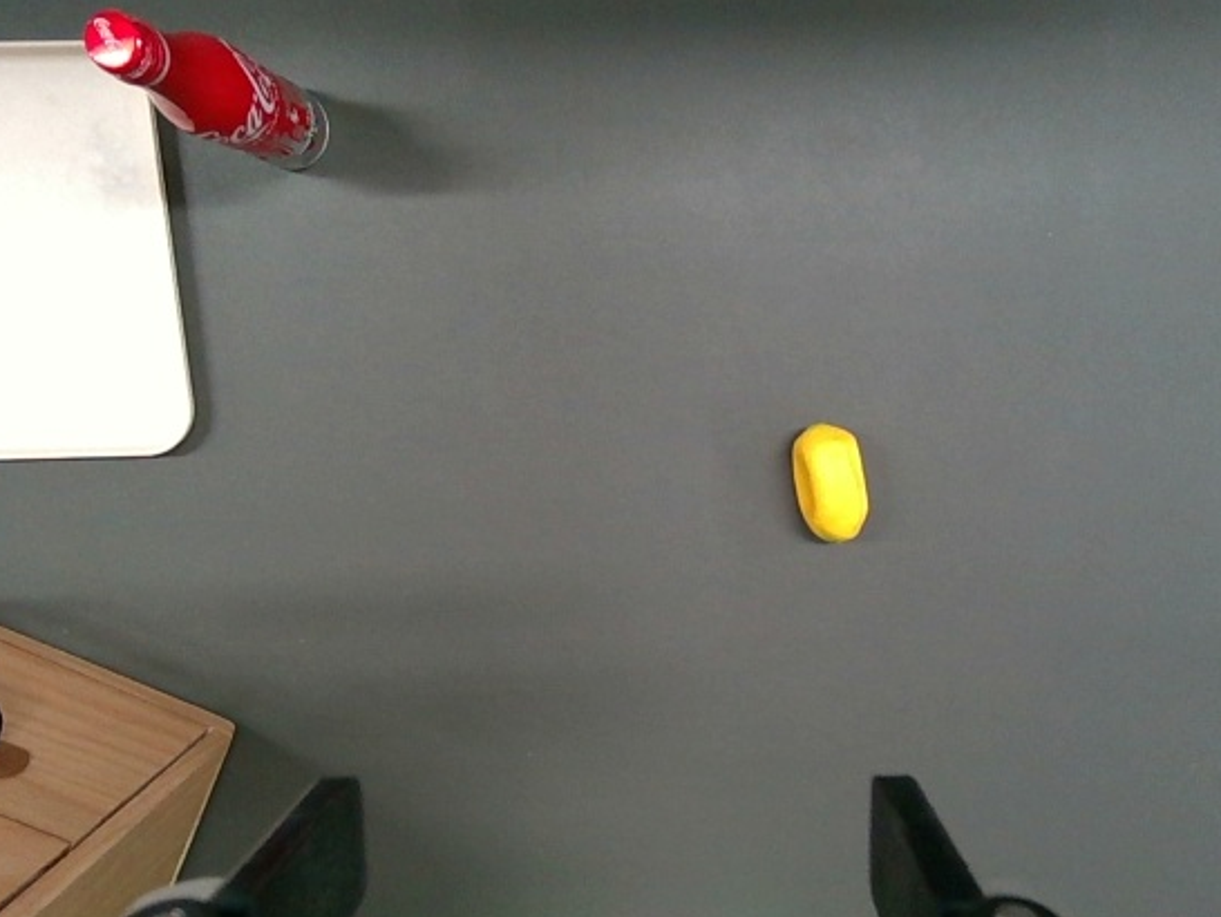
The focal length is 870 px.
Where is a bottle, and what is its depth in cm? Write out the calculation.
Location: (220, 95)
Opposite edges: (180, 128), (229, 46)
Span in the image = √((229 - 180)² + (128 - 46)²) = 96 px
True span ≈ 5.1 cm
Depth = focal length × true span / span in the image = 870 × 5.1 / 96 = 46.2 cm
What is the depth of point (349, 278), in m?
0.58
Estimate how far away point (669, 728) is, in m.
0.65
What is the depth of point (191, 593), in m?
0.62
